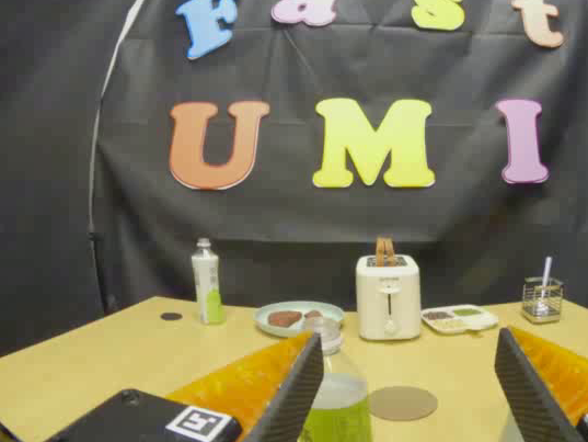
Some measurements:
Query: Not the pixel distance, the real one: how far is the white toaster located at column 388, row 296 from point column 273, row 294? Use inches.
Result: 15.4 in
Query: Point column 492, row 69 vs the small tray located at column 459, row 319, which is nearer the lens?
Result: The small tray located at column 459, row 319
Query: From where this photo was taken, how far away is the white toaster located at column 388, row 296? Use inches.
Result: 24.4 in
Query: Would you say the round brown coaster located at column 403, row 403 lies more than 30 in from where the camera is?
Result: No
Query: Measure how much further back point column 451, row 178 is relative to point column 446, row 365. Use inches.
Result: 15.8 in
Query: Depth estimate for point column 399, row 317, please. Use inches.
Result: 24.1 in
Query: distance from camera to point column 117, row 255? Use inches.
Result: 38.3 in
